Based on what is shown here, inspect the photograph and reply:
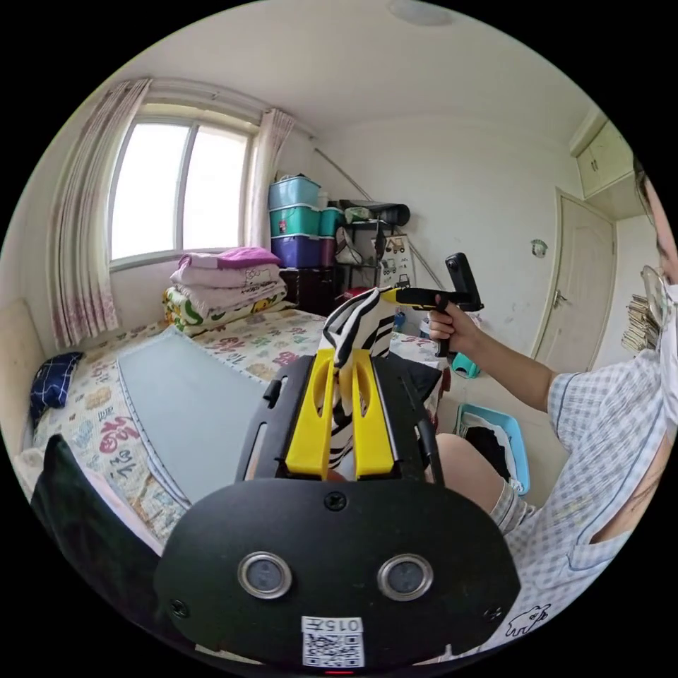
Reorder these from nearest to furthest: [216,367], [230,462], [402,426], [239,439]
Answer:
1. [402,426]
2. [230,462]
3. [239,439]
4. [216,367]

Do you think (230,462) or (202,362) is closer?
(230,462)

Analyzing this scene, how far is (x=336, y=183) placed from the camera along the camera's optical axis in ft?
7.64

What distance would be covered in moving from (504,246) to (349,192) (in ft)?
7.12

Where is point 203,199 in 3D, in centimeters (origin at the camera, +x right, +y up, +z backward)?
(-155.9, 165.2, -154.2)

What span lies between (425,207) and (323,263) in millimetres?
1500

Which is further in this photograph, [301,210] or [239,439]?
[301,210]

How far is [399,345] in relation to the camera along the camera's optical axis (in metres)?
1.29

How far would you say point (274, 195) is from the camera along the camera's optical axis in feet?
6.14

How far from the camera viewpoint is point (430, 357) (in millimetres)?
1141

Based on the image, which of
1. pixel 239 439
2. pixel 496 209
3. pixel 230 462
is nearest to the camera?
pixel 230 462

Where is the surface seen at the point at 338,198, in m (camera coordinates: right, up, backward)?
(-0.026, 2.122, -2.399)

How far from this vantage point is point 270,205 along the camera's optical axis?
193.8 cm

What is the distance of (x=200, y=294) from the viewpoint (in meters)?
1.15

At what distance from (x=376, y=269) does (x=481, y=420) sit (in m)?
1.81

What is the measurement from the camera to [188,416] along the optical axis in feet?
1.91

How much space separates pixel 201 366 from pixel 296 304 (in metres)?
1.28

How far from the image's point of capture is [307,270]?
2129 mm

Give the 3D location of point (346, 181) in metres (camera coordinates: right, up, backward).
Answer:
(0.085, 2.341, -2.269)

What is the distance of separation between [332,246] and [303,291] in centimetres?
70.1

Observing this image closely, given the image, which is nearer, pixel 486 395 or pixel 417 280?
pixel 486 395

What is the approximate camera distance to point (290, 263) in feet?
6.82

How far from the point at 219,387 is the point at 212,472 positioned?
41.8 centimetres
